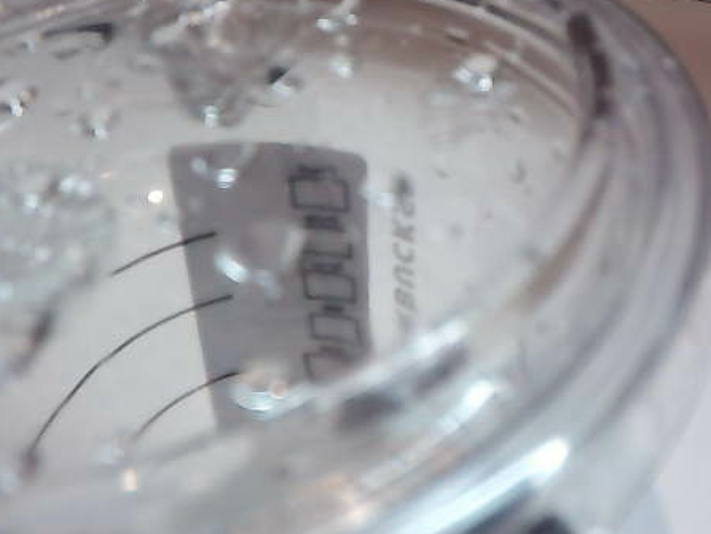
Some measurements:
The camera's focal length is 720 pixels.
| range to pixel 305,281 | 24.1 centimetres |
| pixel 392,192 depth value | 26.9 centimetres |
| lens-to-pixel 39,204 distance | 27.7 centimetres |
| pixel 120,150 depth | 29.8 centimetres |
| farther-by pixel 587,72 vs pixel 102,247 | 4.7 centimetres |
